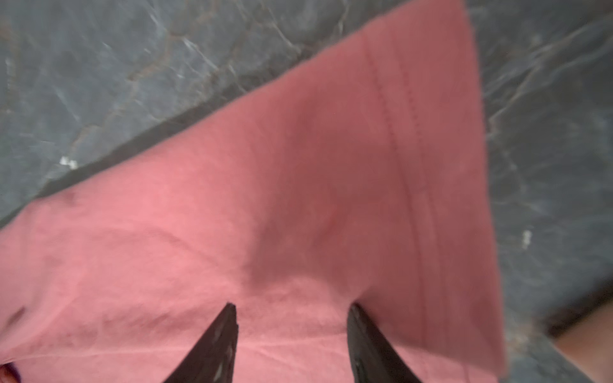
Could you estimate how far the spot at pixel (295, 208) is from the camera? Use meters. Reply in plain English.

The photo places the spot at pixel (295, 208) at a depth of 0.094 m.

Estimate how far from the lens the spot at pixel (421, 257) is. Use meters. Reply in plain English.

The spot at pixel (421, 257) has a depth from the camera of 0.083 m.

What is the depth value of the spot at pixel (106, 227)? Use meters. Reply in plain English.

The camera sees the spot at pixel (106, 227) at a depth of 0.127 m.

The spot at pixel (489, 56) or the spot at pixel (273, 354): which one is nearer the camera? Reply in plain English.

Of the two, the spot at pixel (489, 56) and the spot at pixel (273, 354), the one nearest the camera is the spot at pixel (489, 56).

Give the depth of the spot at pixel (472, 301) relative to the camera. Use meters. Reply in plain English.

The z-distance from the camera to the spot at pixel (472, 301) is 0.081 m.

